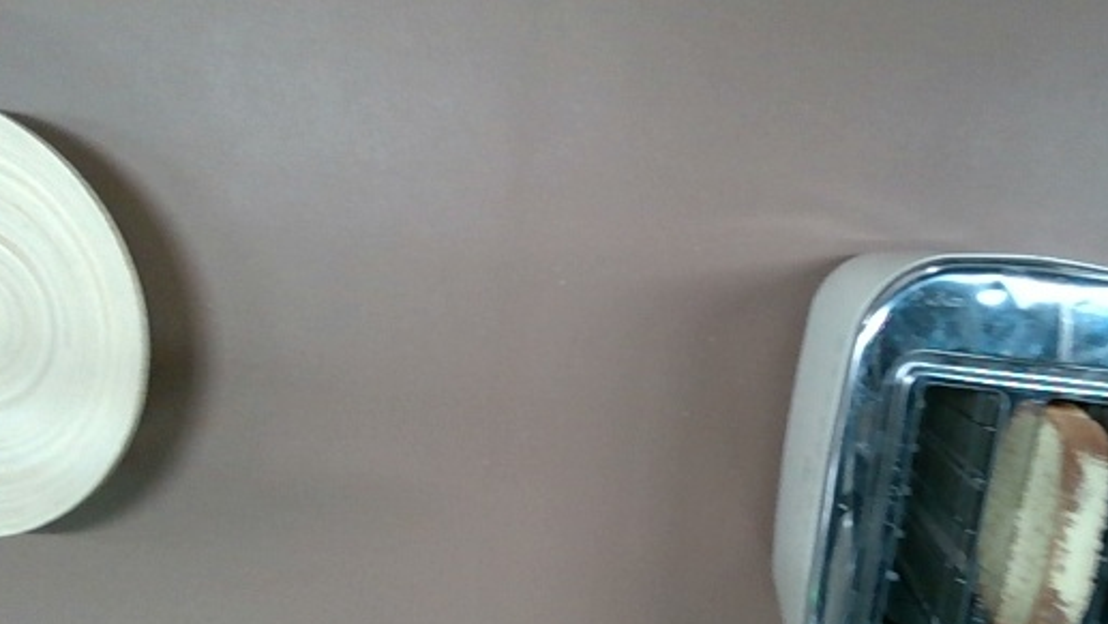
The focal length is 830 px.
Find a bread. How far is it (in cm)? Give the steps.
Location: (1044, 515)
Edges: (982, 513), (1102, 536)
Span in pixels = √((1102 − 982)² + (536 − 513)²) = 122 px
True span ≈ 5.4 cm
Depth = focal length × true span / span in pixels = 830 × 5.4 / 122 = 36.7 cm
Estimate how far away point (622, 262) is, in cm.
54.0
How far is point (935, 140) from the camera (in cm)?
50.8
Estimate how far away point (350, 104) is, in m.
0.535
